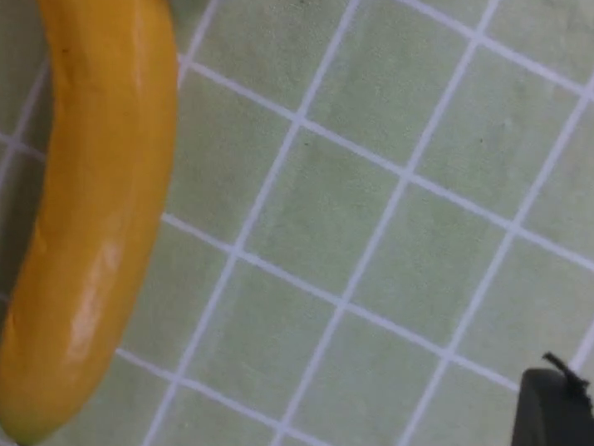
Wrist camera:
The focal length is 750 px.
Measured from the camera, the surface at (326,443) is 10.0 in away.
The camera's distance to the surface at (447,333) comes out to 9.8 in.
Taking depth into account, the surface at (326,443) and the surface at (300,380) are 0.9 in apart.
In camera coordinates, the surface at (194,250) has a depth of 10.0 in.
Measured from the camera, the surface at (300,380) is 10.0 in away.
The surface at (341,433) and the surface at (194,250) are 3.1 in apart.
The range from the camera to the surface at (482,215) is 9.7 in.
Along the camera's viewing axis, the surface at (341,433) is 10.0 in out.
